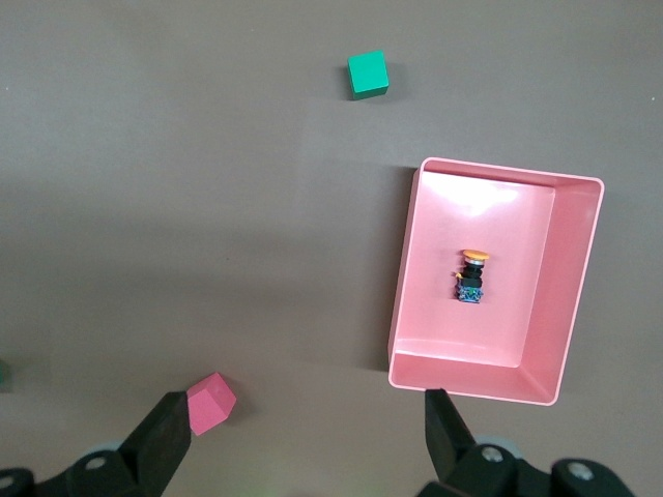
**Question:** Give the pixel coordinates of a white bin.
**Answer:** not in frame

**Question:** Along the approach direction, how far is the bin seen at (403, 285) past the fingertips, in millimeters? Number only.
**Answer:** 392

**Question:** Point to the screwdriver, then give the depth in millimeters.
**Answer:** no screwdriver in view

